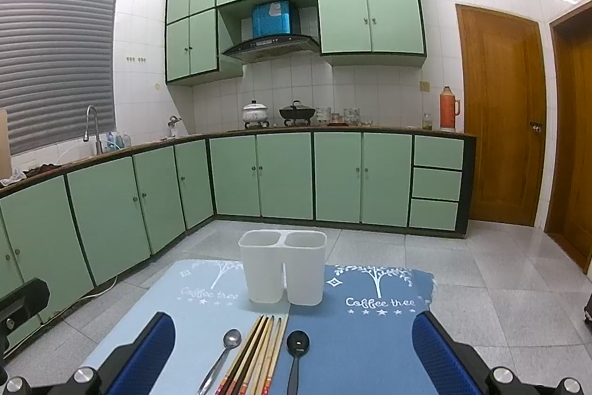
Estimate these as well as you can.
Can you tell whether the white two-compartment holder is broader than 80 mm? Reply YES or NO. YES
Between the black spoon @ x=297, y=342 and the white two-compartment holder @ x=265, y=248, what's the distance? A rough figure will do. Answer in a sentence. The distance is about 162 mm.
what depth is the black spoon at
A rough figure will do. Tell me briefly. Close to 417 mm.
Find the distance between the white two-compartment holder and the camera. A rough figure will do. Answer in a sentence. I'd say 481 mm.
